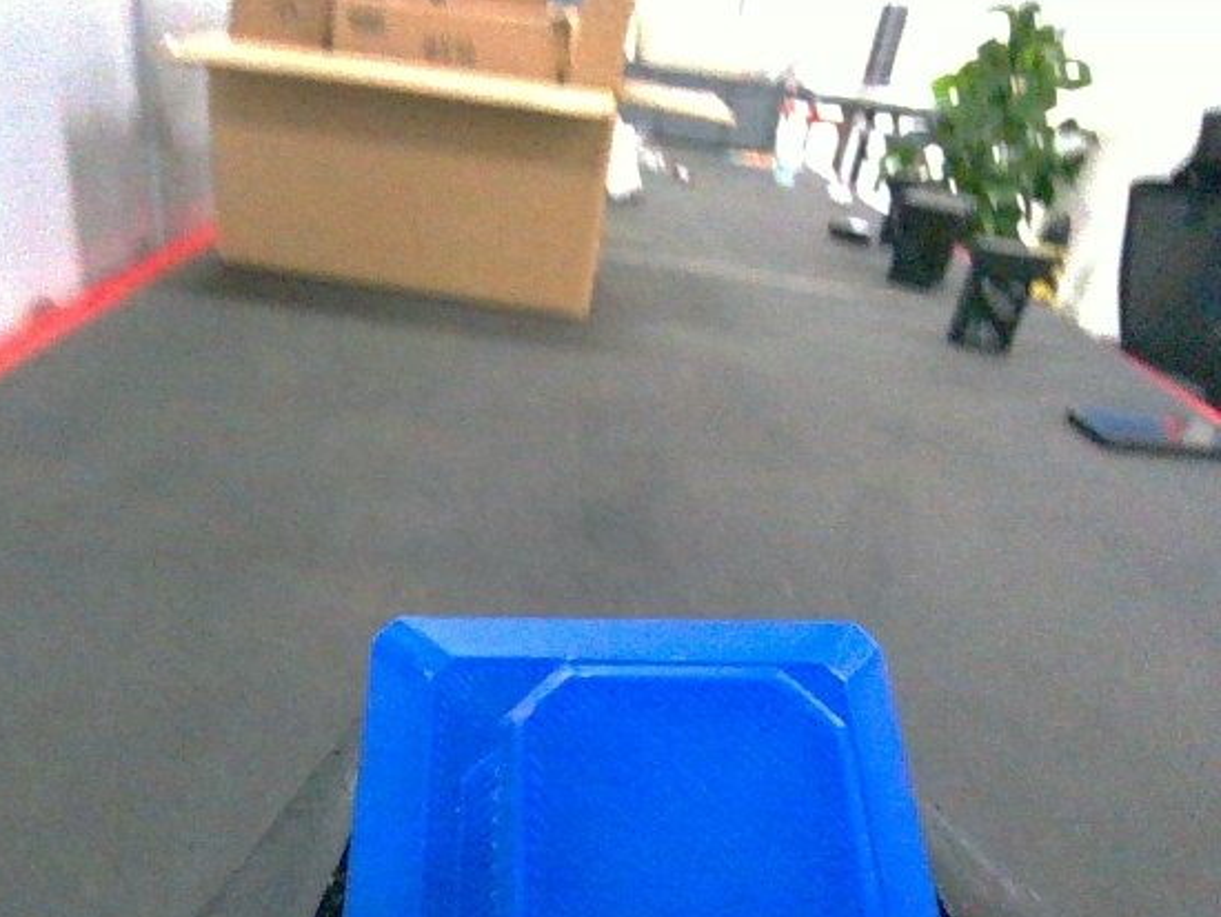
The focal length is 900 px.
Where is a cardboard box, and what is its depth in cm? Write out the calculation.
Position in the image: (513, 41)
Endpoints: (335, 25), (565, 46)
Size in the image = sqrt((565 - 335)**2 + (46 - 25)**2) = 231 px
Real size ~ 25.2 cm
Depth = focal length * real size / size in the image = 900 * 25.2 / 231 = 98.2 cm
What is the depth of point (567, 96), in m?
0.895
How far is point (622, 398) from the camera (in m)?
0.882
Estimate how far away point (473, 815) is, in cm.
6.7
